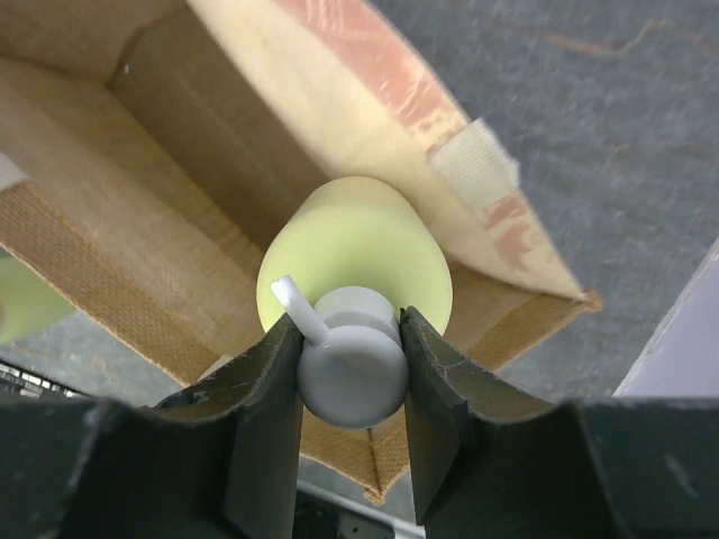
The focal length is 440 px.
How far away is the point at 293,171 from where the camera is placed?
42.5 cm

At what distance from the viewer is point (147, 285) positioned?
0.727ft

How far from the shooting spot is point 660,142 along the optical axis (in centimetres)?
45.9

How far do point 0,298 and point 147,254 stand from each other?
135mm

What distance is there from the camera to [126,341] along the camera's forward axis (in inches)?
7.93

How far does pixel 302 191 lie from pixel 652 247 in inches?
15.29

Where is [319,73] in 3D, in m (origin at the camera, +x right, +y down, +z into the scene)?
(-0.019, -0.095, 0.210)

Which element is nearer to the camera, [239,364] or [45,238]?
[239,364]

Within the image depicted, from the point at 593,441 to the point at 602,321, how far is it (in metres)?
0.530

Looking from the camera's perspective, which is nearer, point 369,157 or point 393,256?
point 393,256

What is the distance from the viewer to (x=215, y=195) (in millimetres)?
423

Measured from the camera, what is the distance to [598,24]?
42.7 cm

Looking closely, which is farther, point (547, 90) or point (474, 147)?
point (547, 90)

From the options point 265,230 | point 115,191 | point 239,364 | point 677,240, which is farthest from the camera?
point 677,240

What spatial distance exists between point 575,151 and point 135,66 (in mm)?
433

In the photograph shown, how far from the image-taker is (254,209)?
429 millimetres

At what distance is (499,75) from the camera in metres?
0.428

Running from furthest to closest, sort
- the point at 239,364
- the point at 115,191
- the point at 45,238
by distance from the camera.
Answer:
the point at 115,191, the point at 45,238, the point at 239,364

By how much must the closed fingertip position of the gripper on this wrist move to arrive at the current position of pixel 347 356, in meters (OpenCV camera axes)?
(-0.001, 0.005, -0.037)

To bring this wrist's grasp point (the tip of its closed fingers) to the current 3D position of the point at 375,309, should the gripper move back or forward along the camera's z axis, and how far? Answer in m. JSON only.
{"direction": "back", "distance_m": 0.021}

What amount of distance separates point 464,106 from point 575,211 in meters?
0.165

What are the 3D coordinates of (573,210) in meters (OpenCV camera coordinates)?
(0.228, -0.064, 0.465)

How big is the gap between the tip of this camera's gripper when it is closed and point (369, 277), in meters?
0.015

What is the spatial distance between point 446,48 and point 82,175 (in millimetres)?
336

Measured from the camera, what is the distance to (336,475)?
502 mm

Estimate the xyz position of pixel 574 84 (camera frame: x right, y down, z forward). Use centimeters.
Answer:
(21.6, -18.7, 43.7)

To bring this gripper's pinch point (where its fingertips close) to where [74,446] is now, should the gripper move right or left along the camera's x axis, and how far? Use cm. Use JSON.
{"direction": "left", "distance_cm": 1.9}
